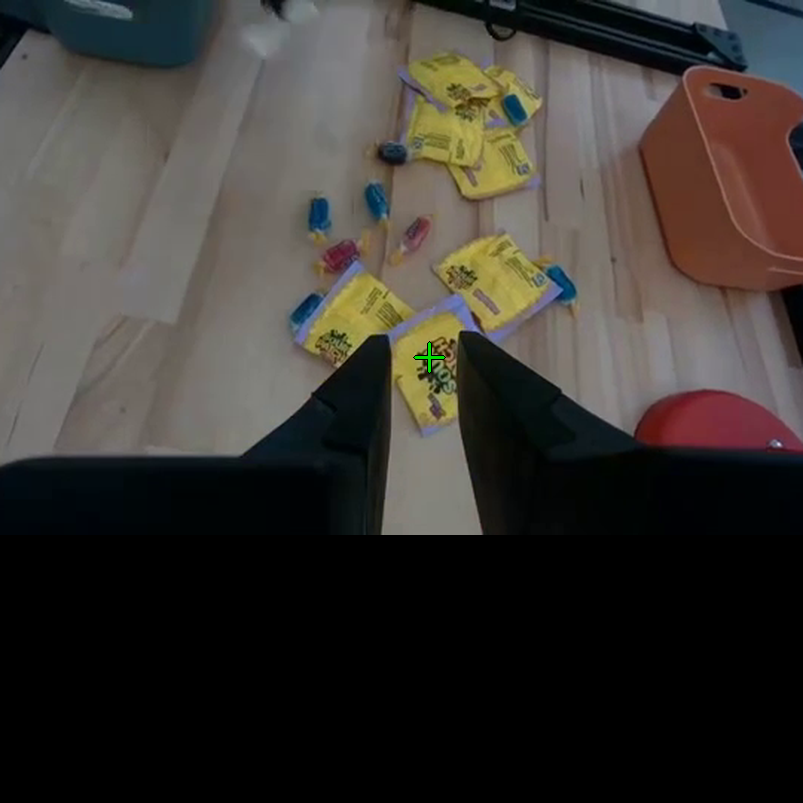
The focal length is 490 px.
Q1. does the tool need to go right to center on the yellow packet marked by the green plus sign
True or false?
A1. True.

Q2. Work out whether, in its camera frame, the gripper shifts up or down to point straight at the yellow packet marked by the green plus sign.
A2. Shift down.

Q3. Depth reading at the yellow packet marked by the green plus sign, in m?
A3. Roughly 0.343 m.

